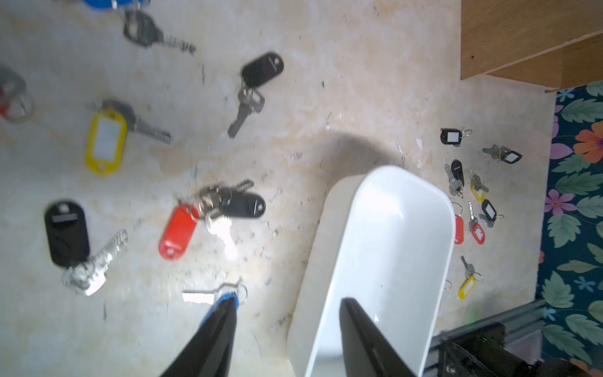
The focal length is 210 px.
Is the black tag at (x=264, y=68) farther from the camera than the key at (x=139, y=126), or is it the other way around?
Comparing the key at (x=139, y=126) and the black tag at (x=264, y=68), the more distant object is the black tag.
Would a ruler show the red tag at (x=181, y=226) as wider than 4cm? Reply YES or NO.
NO
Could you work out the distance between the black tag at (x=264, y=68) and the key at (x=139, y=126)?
The key at (x=139, y=126) lies at a distance from the black tag at (x=264, y=68) of about 0.125m.
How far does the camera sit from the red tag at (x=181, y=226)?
The z-distance from the camera to the red tag at (x=181, y=226) is 0.192m.
